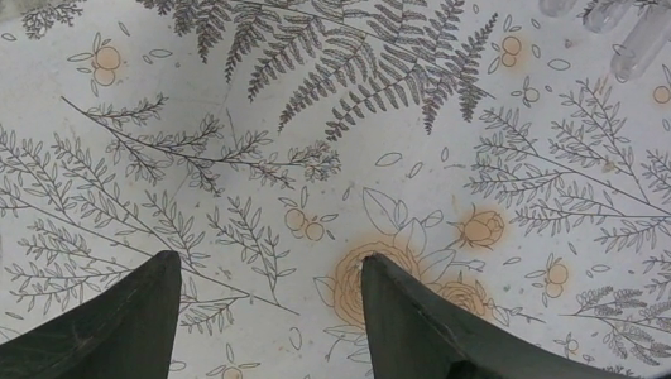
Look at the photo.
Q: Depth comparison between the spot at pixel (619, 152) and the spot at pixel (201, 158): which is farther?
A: the spot at pixel (619, 152)
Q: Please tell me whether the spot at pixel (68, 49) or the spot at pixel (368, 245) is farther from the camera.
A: the spot at pixel (368, 245)
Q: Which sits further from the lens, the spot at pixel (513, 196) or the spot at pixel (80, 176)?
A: the spot at pixel (513, 196)
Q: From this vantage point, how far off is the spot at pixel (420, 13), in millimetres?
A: 247 millimetres
